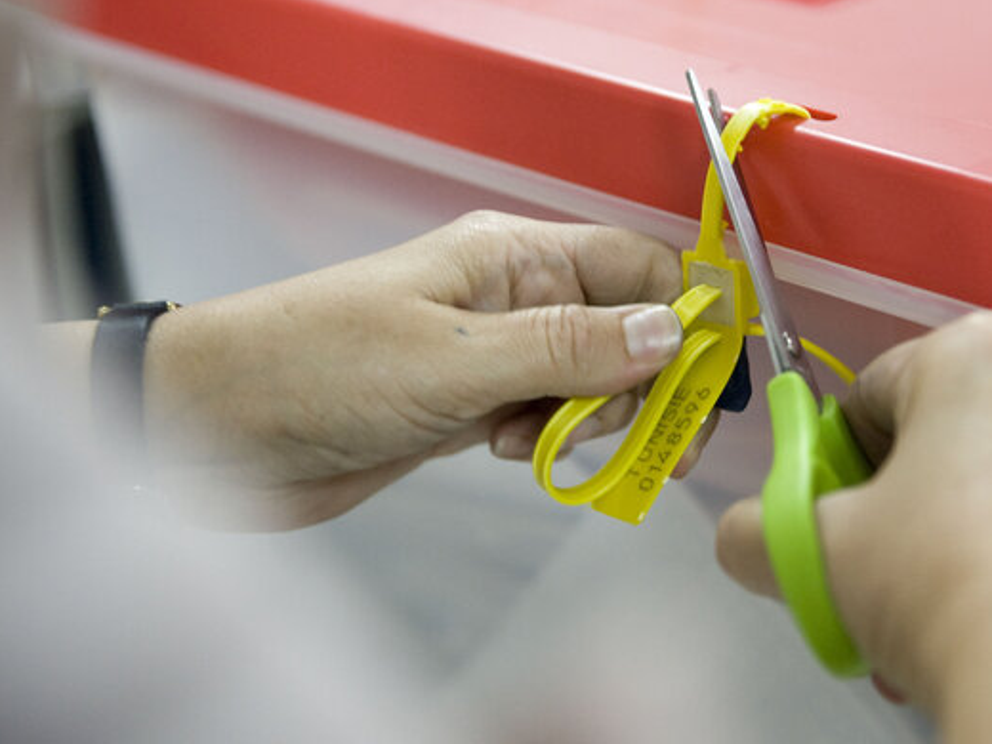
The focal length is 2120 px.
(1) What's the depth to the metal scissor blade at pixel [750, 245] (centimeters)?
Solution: That's 55.4 centimeters.
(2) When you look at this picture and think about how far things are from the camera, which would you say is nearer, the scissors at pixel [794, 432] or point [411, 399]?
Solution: That's the scissors at pixel [794, 432].
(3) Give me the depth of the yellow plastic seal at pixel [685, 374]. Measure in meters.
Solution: Around 0.593 meters.
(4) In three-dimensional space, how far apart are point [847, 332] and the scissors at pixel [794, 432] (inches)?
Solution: Somewhere around 3.4 inches.
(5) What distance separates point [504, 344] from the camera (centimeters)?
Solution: About 59.4 centimeters from the camera.
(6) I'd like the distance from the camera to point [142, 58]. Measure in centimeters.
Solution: Estimated at 73.7 centimeters.
